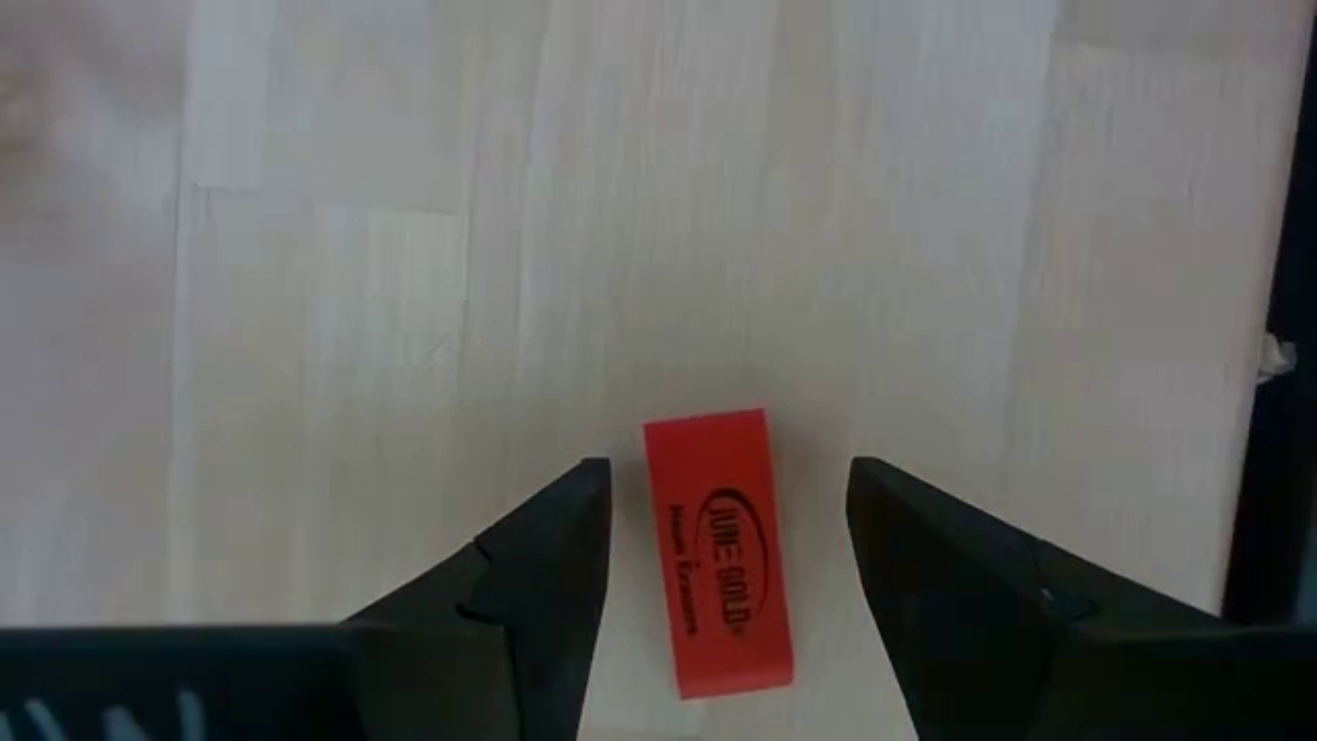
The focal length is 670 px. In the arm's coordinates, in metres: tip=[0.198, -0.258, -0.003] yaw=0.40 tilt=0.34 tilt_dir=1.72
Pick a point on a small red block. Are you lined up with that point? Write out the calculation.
Small red block: pixel (710, 455)
Where the gripper would land: (724, 491)
Error right in the image: about -0.002 m
Error up in the image: about 0.006 m
Image right, in the arm's axes = (cos(yaw), sin(yaw)) = (cos(0.40), sin(0.40)) = (0.921, 0.389)
Image up, in the arm's axes = (-sin(yaw), cos(yaw)) = (-0.389, 0.921)
Move = error right * image right + error up * image up = -0.002 * (0.921, 0.389) + 0.006 * (-0.389, 0.921) = (-0.004, 0.005) m
New position = tip + move = (0.198, -0.258) + (-0.004, 0.005) = (0.194, -0.253) m
Distance to move = sqrt((-0.004)^2 + 0.005^2) = 0.006 m
Lined up (within 0.02 m)? 0.006 < 0.02, so yes
